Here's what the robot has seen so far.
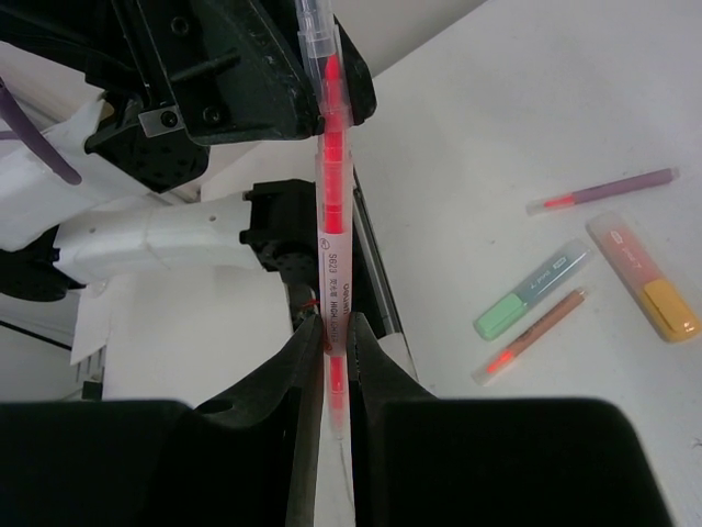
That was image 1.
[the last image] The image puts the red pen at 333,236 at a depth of 12.5 cm.
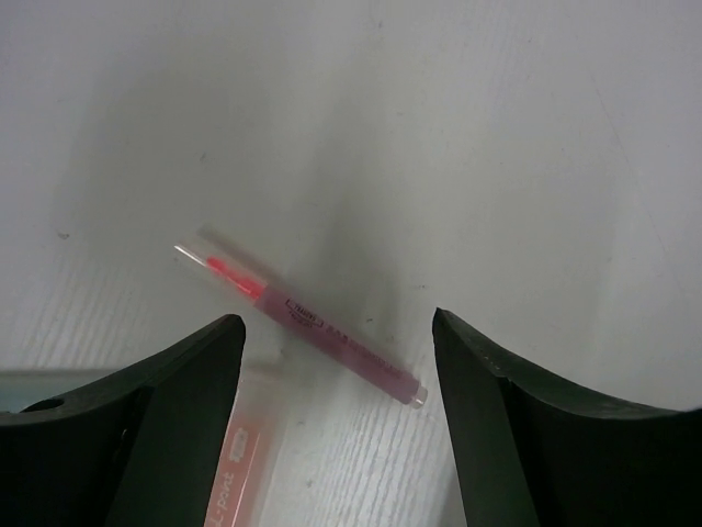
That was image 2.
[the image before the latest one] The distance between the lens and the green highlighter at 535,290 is 37.8 cm.
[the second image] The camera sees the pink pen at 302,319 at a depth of 18.0 cm.
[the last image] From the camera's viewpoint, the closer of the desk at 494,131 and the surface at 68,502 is the surface at 68,502.
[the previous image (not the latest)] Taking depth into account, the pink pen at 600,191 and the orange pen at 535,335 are 14.3 cm apart.
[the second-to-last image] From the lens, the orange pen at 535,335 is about 37.1 cm away.
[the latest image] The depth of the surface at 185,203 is 17.8 cm.
